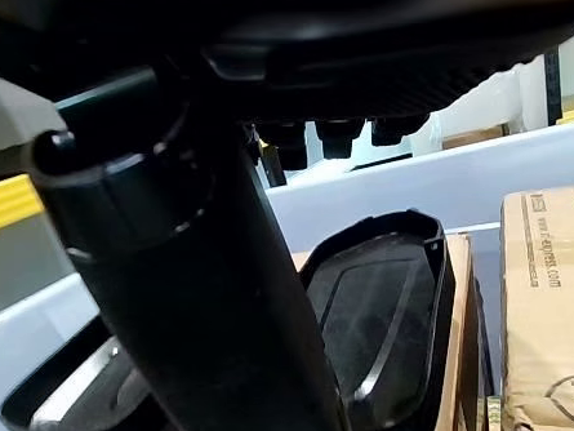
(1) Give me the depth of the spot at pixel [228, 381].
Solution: approx. 0.066 m
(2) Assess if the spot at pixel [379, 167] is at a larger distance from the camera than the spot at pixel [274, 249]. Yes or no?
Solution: yes
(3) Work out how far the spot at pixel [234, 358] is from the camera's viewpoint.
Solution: approx. 0.065 m
